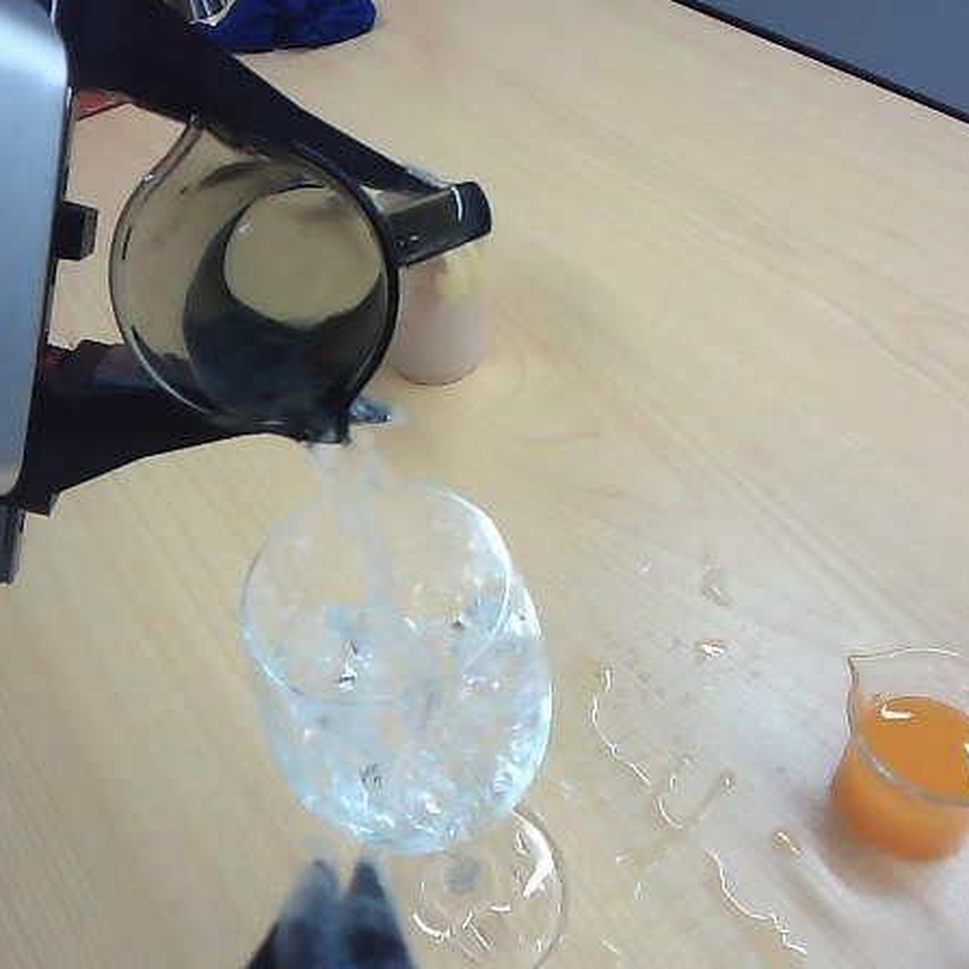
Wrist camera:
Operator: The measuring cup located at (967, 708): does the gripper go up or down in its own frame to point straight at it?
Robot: It's down in the gripper's frame.
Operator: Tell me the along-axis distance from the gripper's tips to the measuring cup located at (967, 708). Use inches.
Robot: 8.0in or so.
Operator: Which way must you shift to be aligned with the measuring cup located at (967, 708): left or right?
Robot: For the measuring cup located at (967, 708), it's right.
